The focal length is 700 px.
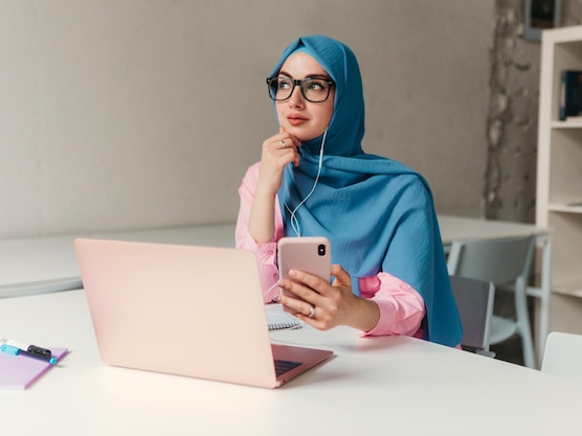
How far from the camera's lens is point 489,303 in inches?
75.5

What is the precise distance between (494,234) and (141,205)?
4.44ft

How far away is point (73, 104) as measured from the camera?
99.2 inches

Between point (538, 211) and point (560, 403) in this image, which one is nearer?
point (560, 403)

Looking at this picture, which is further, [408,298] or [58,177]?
[58,177]

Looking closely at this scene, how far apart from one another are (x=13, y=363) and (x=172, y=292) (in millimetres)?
313

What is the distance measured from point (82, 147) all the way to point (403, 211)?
1505 mm

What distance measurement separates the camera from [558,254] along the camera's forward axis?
3.33 metres

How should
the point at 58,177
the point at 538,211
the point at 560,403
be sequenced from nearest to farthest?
the point at 560,403
the point at 58,177
the point at 538,211

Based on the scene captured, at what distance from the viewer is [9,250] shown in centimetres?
222

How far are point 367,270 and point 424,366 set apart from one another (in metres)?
0.38

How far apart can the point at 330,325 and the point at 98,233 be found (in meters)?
1.71

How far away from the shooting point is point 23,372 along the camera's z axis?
3.42 ft

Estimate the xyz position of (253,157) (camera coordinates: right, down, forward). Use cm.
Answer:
(-16, -26, 299)

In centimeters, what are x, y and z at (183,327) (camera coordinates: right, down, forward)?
(-15, 16, 100)

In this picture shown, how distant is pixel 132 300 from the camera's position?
1018 mm

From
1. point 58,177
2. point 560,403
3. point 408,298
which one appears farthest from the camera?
point 58,177

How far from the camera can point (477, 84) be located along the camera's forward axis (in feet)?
12.3

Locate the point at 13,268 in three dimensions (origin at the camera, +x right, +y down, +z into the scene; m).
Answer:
(-0.76, 0.14, 1.92)

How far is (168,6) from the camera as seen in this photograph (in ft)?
8.85

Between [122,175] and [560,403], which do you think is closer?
[560,403]

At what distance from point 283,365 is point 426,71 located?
2.74 metres

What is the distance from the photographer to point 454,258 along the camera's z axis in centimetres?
245
